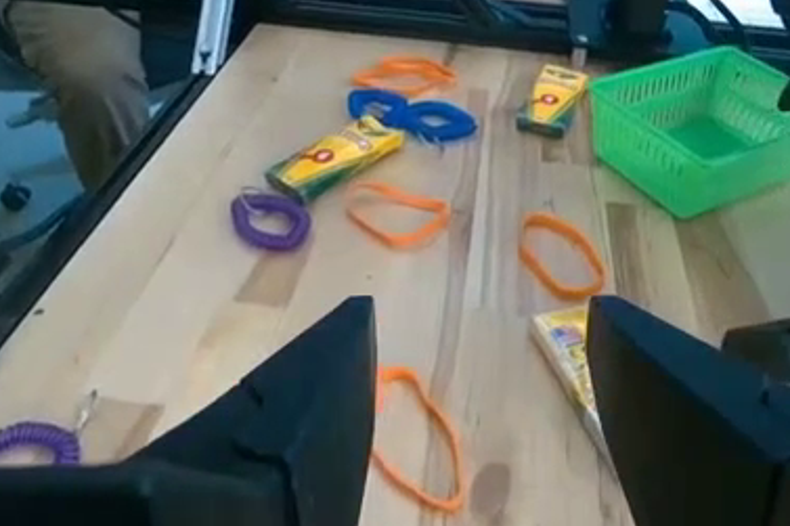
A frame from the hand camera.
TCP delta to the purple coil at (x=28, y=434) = 0.189 m left, 0.145 m down, 0.146 m forward
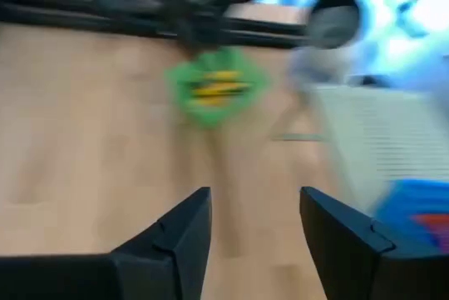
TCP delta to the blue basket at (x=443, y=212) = 0.243 m right, 0.130 m down, 0.183 m forward
